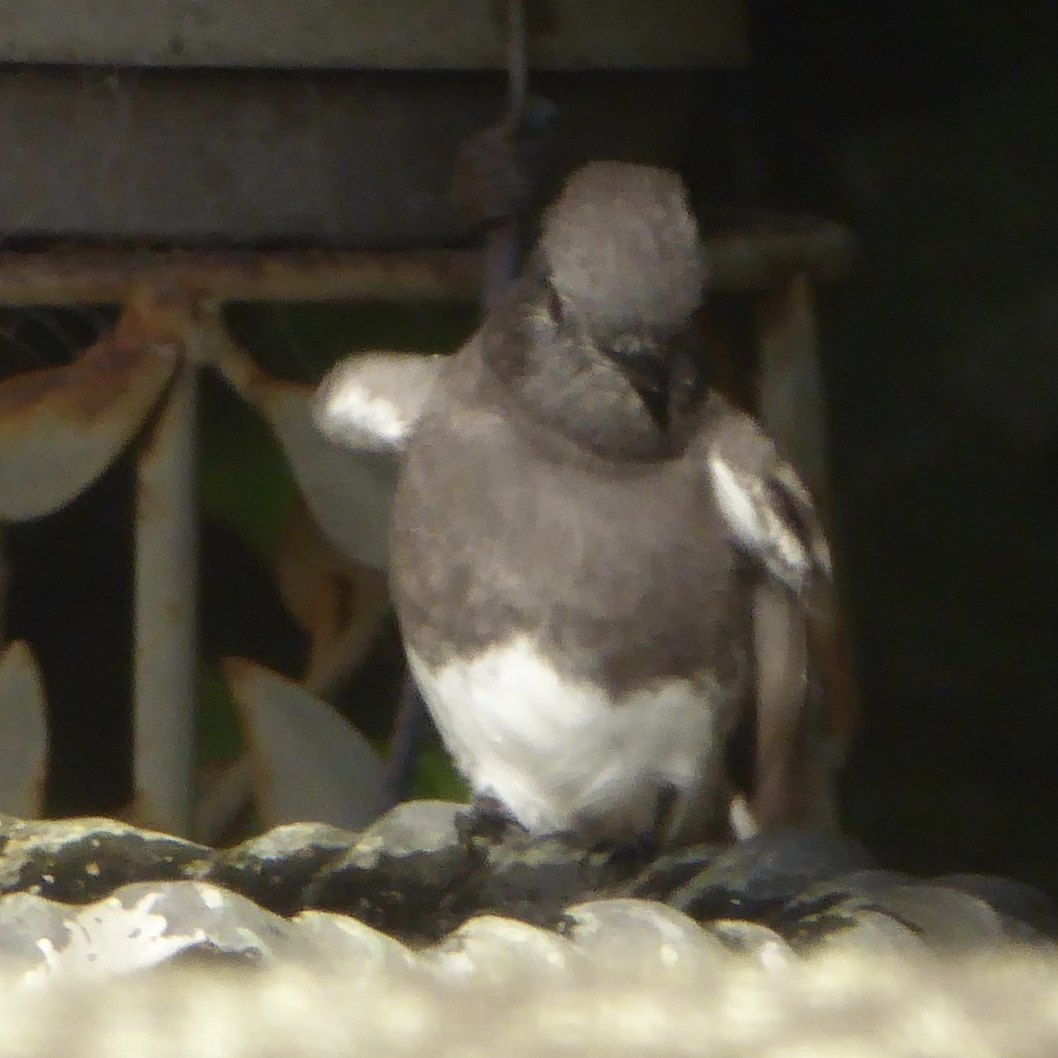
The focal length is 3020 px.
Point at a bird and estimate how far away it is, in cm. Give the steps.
Pixel: (602, 541)
Edges: (544, 213), (676, 843)
Span in pixels = √((676 - 544)² + (843 - 213)²) = 644 px
Actual span ≈ 10.2 cm
Distance = focal length × actual span / span in pixels = 3020 × 10.2 / 644 = 47.8 cm
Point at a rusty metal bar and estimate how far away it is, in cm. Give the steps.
Pixel: (167, 617)
Edges: (164, 830), (180, 366)
Span in pixels = √((180 - 164)² + (830 - 366)²) = 464 px
Actual span ≈ 8.1 cm
Distance = focal length × actual span / span in pixels = 3020 × 8.1 / 464 = 52.7 cm
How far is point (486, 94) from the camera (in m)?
0.52
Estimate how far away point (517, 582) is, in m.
0.48
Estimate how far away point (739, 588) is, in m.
0.49
